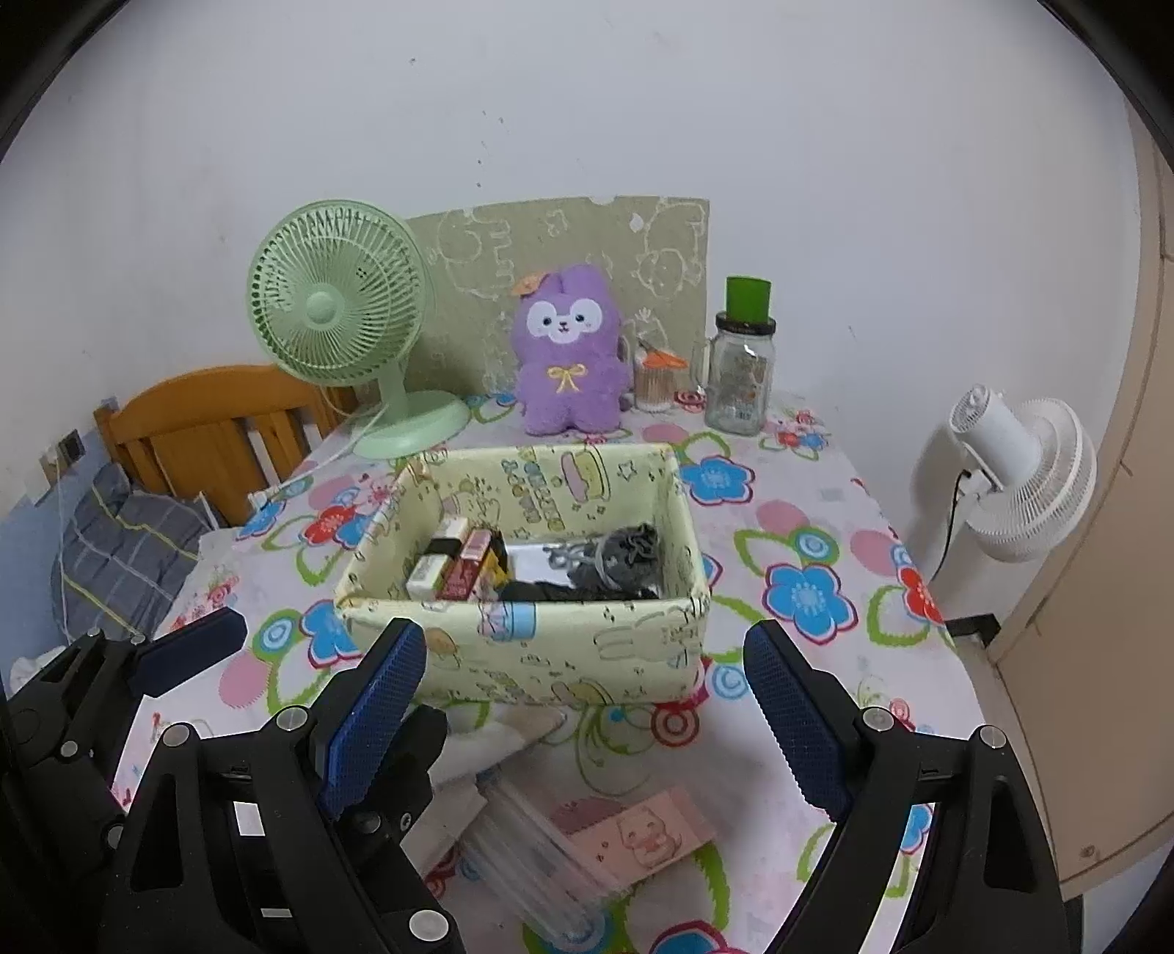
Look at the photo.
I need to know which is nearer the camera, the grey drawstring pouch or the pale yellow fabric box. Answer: the pale yellow fabric box
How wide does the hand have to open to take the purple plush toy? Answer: 12 centimetres
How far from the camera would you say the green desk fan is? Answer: 38 centimetres
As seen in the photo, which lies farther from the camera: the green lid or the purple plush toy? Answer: the purple plush toy
